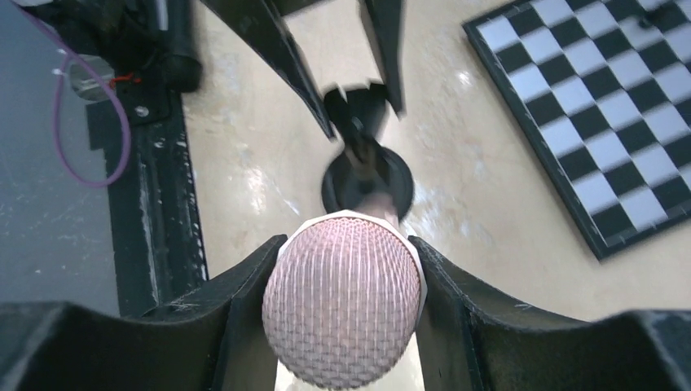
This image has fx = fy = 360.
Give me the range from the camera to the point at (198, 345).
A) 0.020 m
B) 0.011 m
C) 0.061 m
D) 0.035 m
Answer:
C
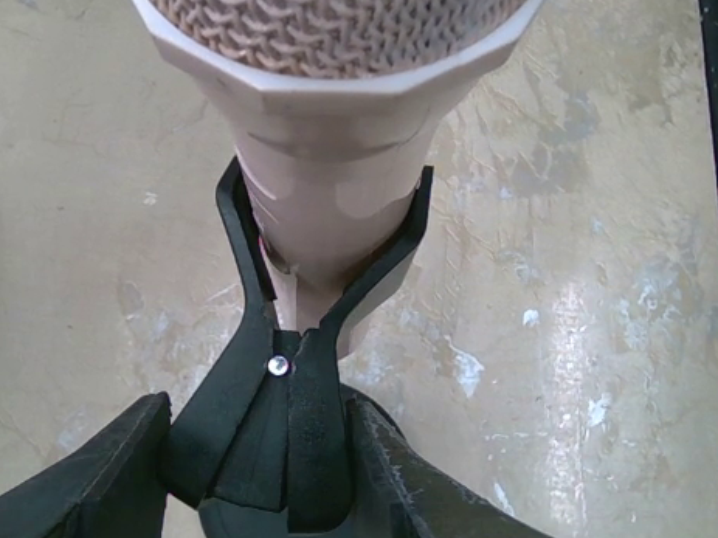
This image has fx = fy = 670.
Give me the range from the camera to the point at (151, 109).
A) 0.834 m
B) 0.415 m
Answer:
B
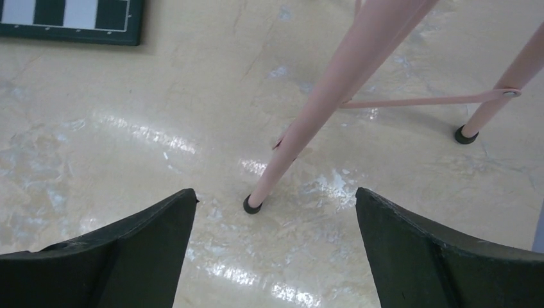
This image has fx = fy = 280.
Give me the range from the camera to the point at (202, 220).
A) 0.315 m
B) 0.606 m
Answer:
A
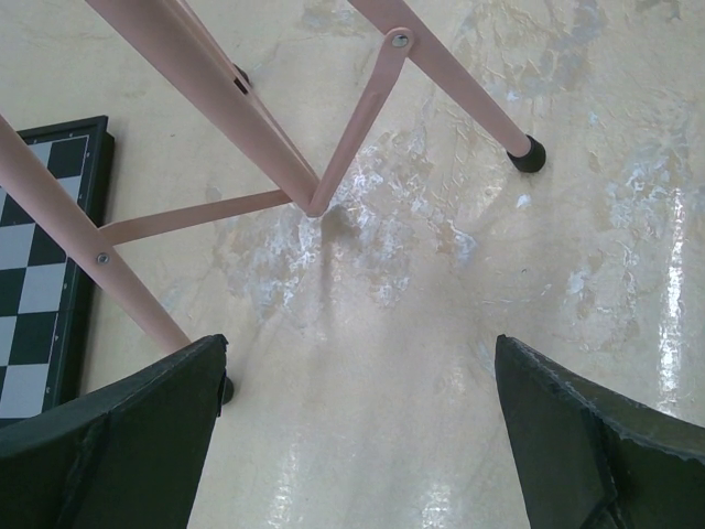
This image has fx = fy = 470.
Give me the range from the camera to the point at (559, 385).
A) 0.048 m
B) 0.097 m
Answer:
B
